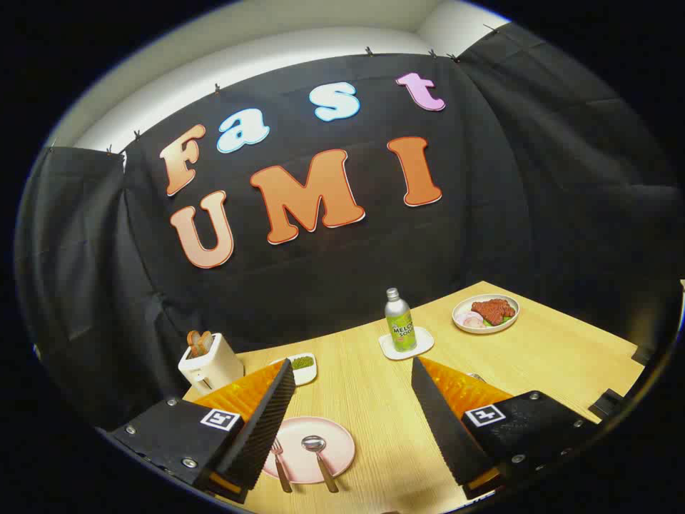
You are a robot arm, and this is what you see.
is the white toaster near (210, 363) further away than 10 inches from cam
Yes

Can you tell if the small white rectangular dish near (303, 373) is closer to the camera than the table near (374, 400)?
No

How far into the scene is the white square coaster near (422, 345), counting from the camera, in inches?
21.2 inches or so.

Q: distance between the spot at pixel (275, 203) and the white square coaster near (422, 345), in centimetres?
roughly 70.4 centimetres

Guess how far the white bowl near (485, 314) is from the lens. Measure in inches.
That's 20.8 inches.

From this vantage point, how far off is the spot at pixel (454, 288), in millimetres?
That's 846 millimetres.

